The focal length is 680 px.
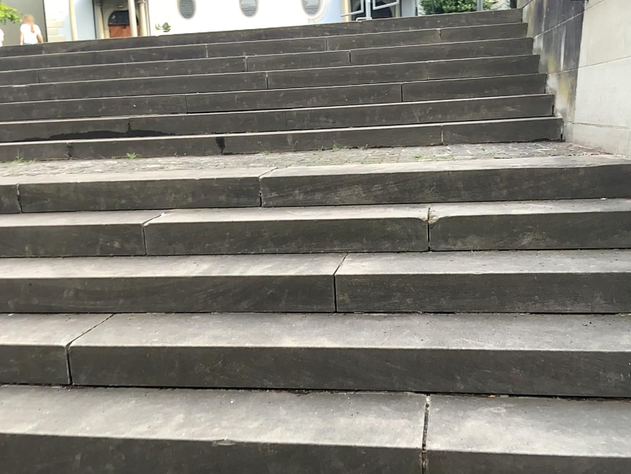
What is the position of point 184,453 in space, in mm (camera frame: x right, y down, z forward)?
(-362, 599, 1920)

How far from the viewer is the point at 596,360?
6.46ft

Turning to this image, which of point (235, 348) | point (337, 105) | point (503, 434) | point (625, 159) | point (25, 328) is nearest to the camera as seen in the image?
point (503, 434)

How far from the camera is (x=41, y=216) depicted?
328 centimetres

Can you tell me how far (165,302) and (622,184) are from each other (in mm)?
1851

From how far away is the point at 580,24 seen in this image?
3.73 m

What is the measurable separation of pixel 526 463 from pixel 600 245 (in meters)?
1.11

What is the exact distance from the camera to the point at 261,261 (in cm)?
275

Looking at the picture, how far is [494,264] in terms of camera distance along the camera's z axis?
2520 millimetres

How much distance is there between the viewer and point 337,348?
2123mm

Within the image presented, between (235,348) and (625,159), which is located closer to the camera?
(235,348)

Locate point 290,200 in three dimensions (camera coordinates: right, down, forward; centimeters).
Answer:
(-12, -17, 312)

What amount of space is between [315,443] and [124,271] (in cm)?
130

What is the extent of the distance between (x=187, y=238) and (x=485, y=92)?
2622 millimetres

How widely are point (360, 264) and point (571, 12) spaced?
234 cm

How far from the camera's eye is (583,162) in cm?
282

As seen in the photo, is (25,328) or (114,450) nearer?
(114,450)

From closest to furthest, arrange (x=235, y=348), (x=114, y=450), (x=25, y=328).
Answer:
(x=114, y=450), (x=235, y=348), (x=25, y=328)

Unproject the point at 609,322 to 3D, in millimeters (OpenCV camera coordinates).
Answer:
(930, 269, 2140)

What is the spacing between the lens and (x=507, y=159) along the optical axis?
3.04 m

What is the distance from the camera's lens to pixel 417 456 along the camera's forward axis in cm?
178

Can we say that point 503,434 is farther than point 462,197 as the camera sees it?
No

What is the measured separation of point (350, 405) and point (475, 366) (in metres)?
0.39
